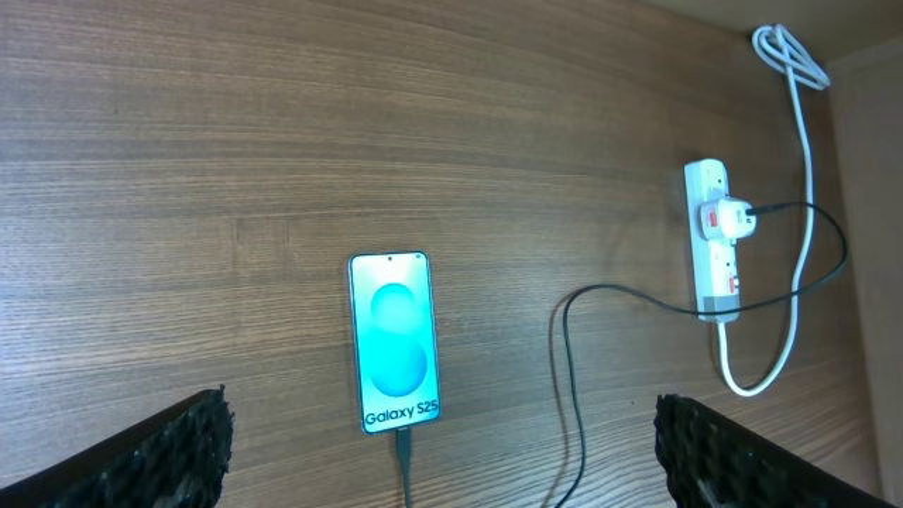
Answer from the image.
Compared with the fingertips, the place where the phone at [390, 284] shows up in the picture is higher.
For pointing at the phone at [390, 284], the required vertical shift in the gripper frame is down.
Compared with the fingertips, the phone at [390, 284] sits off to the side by 2.1 in to the left.
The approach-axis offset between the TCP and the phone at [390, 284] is 10.4 in.
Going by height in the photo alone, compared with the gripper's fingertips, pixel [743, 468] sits lower.
